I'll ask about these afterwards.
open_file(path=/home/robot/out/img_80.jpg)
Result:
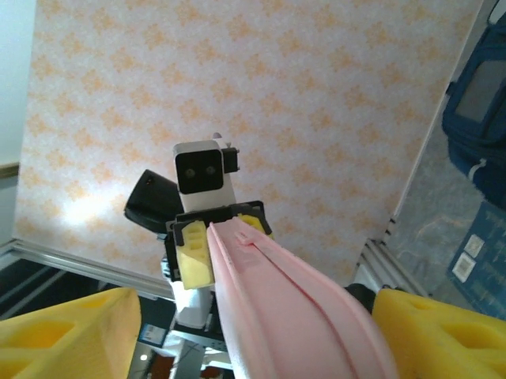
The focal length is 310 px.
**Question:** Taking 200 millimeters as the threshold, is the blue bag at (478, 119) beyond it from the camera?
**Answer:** Yes

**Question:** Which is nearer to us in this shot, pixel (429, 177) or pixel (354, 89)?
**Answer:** pixel (429, 177)

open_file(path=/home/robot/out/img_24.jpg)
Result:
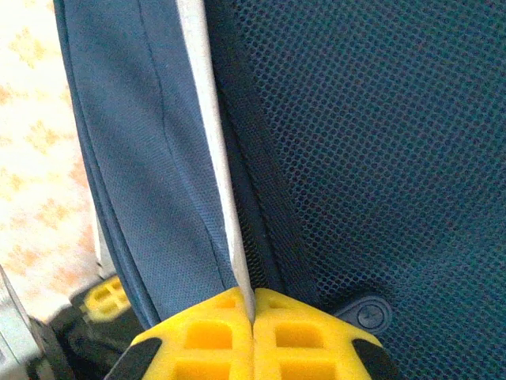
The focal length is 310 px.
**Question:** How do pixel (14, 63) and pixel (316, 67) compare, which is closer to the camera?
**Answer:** pixel (316, 67)

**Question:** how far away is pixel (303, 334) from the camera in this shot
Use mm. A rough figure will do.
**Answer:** 71

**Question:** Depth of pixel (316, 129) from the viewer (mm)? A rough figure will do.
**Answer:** 100

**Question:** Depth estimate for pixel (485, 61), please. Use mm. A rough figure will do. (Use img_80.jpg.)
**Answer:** 429

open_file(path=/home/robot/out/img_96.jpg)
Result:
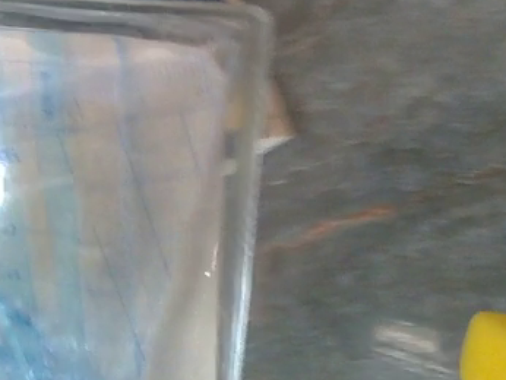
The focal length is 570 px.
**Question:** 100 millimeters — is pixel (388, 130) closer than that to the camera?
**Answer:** No

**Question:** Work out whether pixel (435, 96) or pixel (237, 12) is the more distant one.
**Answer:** pixel (237, 12)

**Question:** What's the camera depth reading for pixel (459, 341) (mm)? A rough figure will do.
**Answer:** 240

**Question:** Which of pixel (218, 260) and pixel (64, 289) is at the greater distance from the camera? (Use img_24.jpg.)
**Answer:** pixel (64, 289)

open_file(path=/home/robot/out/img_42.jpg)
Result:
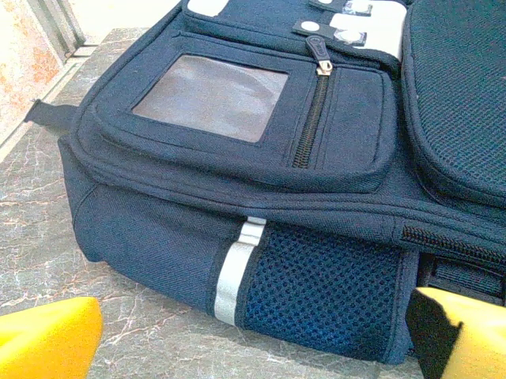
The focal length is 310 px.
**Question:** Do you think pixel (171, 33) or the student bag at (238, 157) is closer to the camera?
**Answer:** student bag at (238, 157)

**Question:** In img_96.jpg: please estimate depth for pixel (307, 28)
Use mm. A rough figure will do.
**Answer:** 267

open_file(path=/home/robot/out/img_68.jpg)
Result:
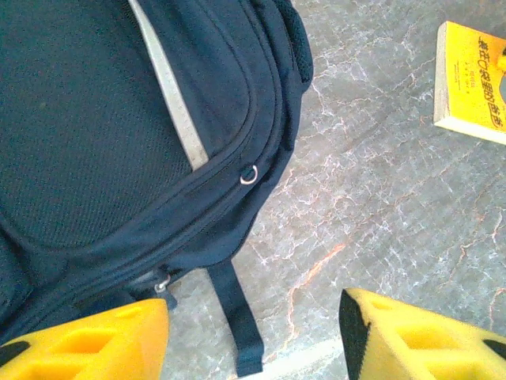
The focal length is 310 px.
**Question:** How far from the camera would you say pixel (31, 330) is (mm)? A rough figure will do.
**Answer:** 194

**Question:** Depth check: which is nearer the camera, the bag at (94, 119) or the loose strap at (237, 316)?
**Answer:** bag

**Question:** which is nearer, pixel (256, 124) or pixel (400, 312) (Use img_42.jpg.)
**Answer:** pixel (400, 312)

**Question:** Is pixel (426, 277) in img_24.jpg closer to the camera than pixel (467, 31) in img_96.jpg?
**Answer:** Yes

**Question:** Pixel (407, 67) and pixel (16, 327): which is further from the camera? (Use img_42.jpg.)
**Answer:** pixel (407, 67)

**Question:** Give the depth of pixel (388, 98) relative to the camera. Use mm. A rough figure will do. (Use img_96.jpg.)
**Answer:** 245

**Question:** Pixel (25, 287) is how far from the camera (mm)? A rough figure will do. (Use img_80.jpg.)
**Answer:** 2759

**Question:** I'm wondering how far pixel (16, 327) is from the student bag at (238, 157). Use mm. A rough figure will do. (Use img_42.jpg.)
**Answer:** 108

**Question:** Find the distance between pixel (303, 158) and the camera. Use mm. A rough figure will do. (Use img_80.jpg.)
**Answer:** 765

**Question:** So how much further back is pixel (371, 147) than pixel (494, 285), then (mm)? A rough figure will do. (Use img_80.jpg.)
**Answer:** 372

